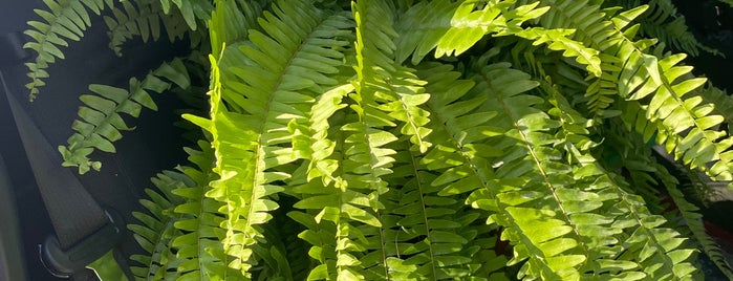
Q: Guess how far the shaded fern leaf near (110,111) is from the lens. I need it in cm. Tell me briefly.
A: The depth is 80.3 centimeters.
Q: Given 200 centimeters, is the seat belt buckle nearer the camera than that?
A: yes
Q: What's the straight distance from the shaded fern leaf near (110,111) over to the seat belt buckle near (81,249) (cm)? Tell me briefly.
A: Straight line: 11.3 centimeters.
